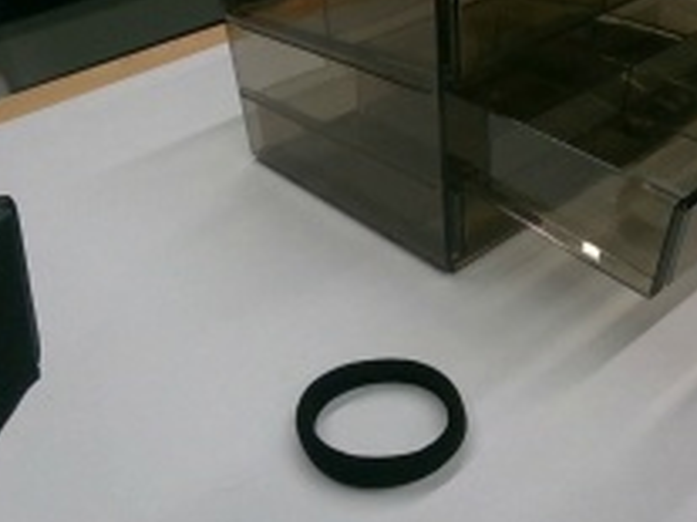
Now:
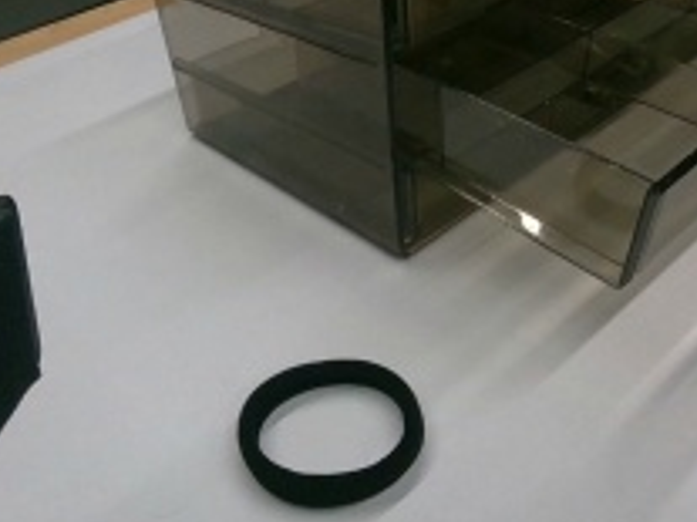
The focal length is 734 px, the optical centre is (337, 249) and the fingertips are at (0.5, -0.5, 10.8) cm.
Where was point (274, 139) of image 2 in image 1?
[333, 163]
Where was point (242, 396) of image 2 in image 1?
[299, 389]
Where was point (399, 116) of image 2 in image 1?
[449, 140]
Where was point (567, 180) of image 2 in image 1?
[610, 203]
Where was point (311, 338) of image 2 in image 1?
[362, 340]
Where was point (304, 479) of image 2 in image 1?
[356, 462]
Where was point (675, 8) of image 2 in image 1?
out of view
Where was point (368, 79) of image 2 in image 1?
[422, 106]
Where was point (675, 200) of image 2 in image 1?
out of view
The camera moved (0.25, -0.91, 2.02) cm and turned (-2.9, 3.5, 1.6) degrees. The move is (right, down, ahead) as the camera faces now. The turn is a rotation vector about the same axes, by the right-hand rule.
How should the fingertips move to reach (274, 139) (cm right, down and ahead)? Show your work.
Match in image 1: (333, 163)
Lens distortion: small, but the shift is too small to rely on once the turn is undone
Estimated depth ≈ 26.6 cm
Right of the camera = (x − centre x) × depth ÷ focal length = (274 − 337) × 26.6 ÷ 734 = -2.3 cm
Down from the camera = (y − centre y) × depth ÷ focal length = (139 − 249) × 26.6 ÷ 734 = -4.0 cm
Offset = (right, down, depth) − fingertips = (-2.3, -4.0, 26.6) − (0.5, -0.5, 10.8) = (-2.8, -3.5, 15.8) cm
Between the fingers? no
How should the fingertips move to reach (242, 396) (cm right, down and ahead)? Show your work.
Match in image 1: (299, 389)
Lens distortion: small
Corrected for the turn = (299, 389) rotated by (2.9, -3.5, -1.6) degrees = (258, 353)
Disparity in y = 353 − 396 = -43 px
Pixels from centre = 353 − 249 = 104 px
Depth = (focal length × move down − pixels from centre × move ahead) ÷ disparity = (734 × (-0.91) − 104 × 2.02) ÷ (-43) = (-667.94 − 210.08) ÷ (-43) = -878.02 ÷ (-43) = 20.4 cm
Right of the camera = (x − centre x) × depth ÷ focal length = (242 − 337) × 20.4 ÷ 734 = -2.6 cm
Down from the camera = (y − centre y) × depth ÷ focal length = (396 − 249) × 20.4 ÷ 734 = 4.1 cm
Offset = (right, down, depth) − fingertips = (-2.6, 4.1, 20.4) − (0.5, -0.5, 10.8) = (-3.1, 4.6, 9.6) cm
Between the fingers? no
